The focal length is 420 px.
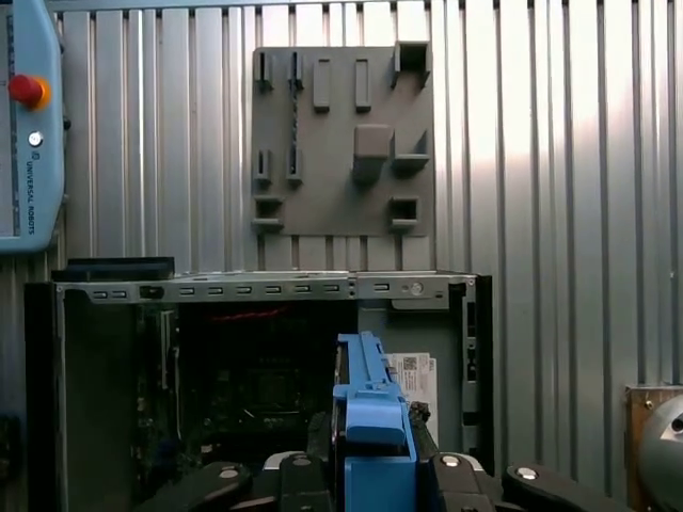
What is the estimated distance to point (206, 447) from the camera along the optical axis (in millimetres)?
462

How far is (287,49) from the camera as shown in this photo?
0.48m

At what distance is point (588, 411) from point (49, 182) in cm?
65.3

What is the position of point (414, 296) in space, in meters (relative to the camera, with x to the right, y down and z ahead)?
(0.055, 0.027, 0.319)

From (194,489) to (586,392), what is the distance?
0.51 m

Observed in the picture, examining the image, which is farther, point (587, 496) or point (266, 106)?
point (266, 106)

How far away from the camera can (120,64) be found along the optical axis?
49.3 centimetres

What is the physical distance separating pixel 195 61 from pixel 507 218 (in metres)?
0.41

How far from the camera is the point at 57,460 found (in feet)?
1.07

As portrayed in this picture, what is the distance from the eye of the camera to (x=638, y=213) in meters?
0.48

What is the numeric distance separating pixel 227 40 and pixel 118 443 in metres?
0.46

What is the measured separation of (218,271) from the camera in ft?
1.60

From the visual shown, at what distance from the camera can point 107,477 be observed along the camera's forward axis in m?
0.40

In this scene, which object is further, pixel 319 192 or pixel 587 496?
pixel 319 192

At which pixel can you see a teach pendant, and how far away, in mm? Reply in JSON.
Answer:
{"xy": [27, 128], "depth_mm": 452}

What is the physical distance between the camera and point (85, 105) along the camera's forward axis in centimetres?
49.4

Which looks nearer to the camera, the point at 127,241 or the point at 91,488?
the point at 91,488

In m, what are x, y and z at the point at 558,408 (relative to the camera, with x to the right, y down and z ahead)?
(0.249, 0.169, 0.480)
